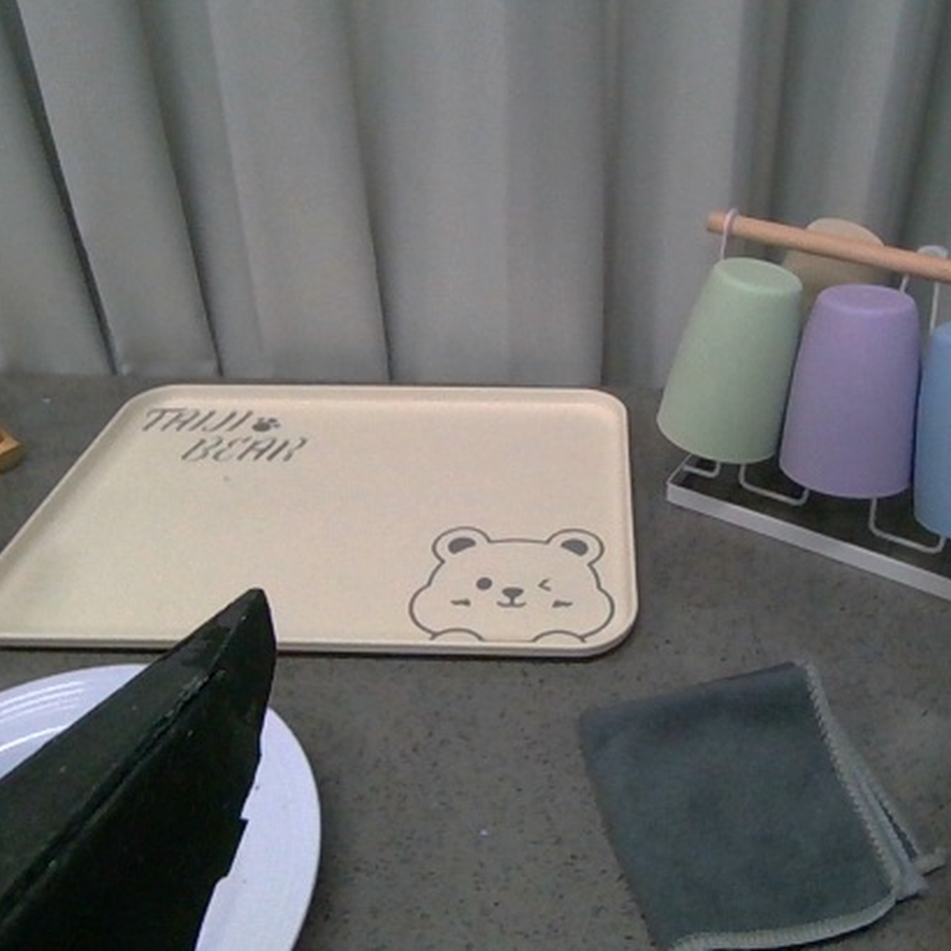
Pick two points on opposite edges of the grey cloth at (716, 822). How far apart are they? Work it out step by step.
Physical size ≈ 12.1 cm
Endpoints: (616, 854), (871, 775)
Size in the image = √((871 - 616)² + (854 - 775)²) = 267 px
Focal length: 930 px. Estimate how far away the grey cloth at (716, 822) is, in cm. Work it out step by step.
Depth = focal length × physical size / size in the image = 930 × 12.1 / 267 = 42.1 cm
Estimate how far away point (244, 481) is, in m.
0.637
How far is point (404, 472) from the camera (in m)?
0.646
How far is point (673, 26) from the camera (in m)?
0.629
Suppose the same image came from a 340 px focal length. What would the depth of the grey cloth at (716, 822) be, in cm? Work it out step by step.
Depth = focal length × physical size / size in the image = 340 × 12.1 / 267 = 15.4 cm
